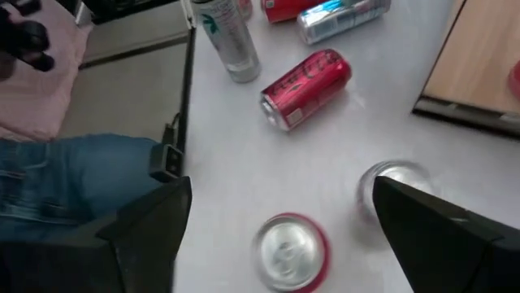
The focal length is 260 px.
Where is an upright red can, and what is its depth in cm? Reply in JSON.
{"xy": [289, 250], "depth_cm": 20.9}
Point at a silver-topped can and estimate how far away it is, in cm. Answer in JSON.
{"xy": [400, 172], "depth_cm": 21.4}
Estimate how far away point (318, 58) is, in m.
0.346
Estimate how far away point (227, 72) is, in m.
0.471
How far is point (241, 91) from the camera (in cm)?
44.5
